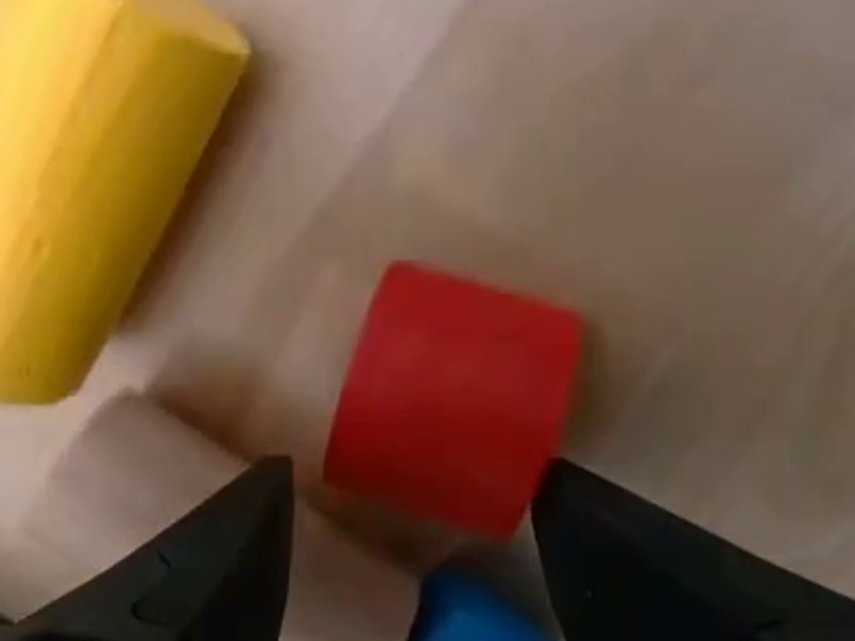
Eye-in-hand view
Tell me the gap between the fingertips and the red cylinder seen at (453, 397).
From the end effector fingertips to the red cylinder seen at (453, 397) it is 2.5 cm.

